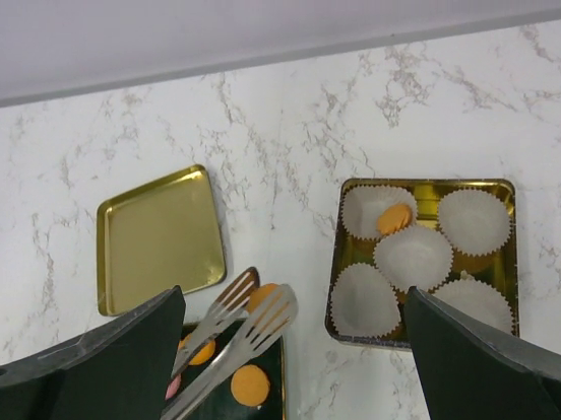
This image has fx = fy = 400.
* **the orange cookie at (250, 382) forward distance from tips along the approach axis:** 8.0 cm.
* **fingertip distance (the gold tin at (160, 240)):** 42.1 cm.
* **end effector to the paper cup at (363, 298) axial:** 13.9 cm.
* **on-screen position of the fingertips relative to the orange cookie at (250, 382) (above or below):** Above.
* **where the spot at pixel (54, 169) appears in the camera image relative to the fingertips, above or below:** Above.
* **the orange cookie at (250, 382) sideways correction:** 4.7 cm left.
